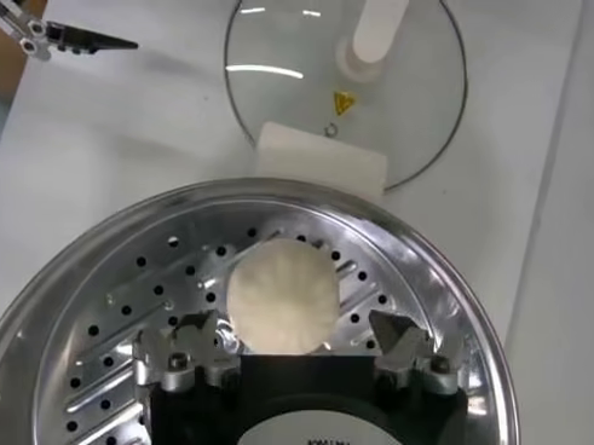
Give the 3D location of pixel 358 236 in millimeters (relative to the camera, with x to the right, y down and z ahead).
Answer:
(42, 10, 277)

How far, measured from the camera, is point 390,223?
0.22m

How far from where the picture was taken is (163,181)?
16.15 inches

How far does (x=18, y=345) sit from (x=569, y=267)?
0.56 meters

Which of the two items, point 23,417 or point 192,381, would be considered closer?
point 192,381

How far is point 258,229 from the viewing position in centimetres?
27.8

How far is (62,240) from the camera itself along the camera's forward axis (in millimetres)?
391

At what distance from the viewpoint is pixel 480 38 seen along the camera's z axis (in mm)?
491

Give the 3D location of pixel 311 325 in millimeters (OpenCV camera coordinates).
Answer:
(9, 64, 244)

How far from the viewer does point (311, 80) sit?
446mm

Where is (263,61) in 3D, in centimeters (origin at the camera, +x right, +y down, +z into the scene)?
(-3.8, -17.9, 43.7)

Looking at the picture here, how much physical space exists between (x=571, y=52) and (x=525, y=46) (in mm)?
64

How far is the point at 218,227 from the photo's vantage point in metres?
0.27

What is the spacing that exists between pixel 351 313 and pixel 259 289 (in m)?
0.08

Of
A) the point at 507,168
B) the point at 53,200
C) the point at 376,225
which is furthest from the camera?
the point at 507,168

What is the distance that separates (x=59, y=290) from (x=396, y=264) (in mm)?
212

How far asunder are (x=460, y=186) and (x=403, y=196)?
0.07m

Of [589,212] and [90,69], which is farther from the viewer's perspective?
[589,212]

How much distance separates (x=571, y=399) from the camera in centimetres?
48.1

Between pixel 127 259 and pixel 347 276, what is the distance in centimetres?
15.4

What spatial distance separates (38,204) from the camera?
38.9cm

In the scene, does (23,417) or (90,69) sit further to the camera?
(90,69)

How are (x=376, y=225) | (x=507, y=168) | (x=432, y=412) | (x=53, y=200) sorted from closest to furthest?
(x=432, y=412) → (x=376, y=225) → (x=53, y=200) → (x=507, y=168)
